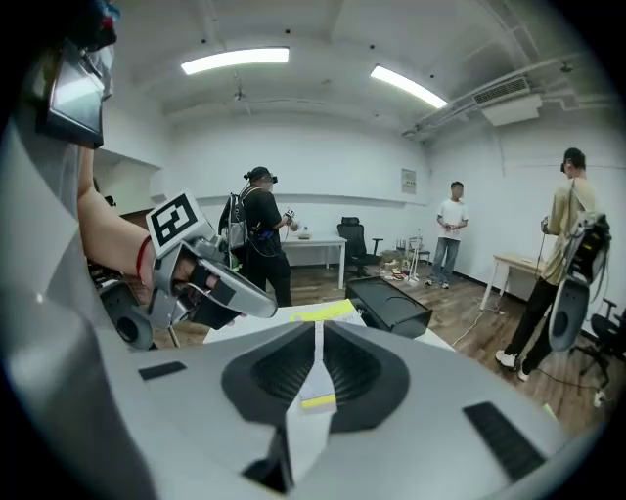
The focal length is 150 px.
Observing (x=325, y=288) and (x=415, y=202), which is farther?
(x=415, y=202)

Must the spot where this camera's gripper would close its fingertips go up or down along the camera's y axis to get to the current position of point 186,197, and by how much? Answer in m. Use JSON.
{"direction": "up", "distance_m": 0.121}

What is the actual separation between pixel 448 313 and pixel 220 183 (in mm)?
3976

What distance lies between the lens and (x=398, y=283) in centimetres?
226.6

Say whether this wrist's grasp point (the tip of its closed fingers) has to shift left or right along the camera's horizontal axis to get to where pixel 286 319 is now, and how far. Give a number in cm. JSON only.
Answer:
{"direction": "left", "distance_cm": 9.3}

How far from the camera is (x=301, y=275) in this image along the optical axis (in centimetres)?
259.1

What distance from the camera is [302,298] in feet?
6.163

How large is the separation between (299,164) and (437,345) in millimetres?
2885

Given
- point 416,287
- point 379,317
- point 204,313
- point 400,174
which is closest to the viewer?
point 204,313

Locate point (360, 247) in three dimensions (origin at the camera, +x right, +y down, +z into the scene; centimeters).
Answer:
(68.9, -6.5, 247.2)

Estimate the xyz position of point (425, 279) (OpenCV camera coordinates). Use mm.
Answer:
(1918, 516, 2321)

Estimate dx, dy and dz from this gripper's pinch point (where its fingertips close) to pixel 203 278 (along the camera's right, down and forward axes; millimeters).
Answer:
(-129, -21, 39)

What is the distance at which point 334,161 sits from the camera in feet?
8.266

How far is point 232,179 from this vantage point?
225.2cm

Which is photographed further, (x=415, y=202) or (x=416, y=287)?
(x=415, y=202)

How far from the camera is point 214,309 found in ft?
0.553

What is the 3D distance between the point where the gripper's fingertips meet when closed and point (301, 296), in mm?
1925

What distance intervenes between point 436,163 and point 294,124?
3233 mm

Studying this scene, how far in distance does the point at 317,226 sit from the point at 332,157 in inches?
52.88

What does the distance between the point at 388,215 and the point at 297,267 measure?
224.9cm

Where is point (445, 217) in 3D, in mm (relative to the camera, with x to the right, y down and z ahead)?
(1963, -537, 1873)

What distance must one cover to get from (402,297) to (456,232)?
7.855ft

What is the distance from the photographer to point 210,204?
2309mm

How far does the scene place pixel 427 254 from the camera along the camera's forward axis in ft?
9.107

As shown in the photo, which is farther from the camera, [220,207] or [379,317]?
[220,207]

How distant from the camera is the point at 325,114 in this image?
2245 mm

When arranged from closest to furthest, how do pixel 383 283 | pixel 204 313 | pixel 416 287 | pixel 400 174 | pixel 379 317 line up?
pixel 204 313
pixel 379 317
pixel 383 283
pixel 416 287
pixel 400 174
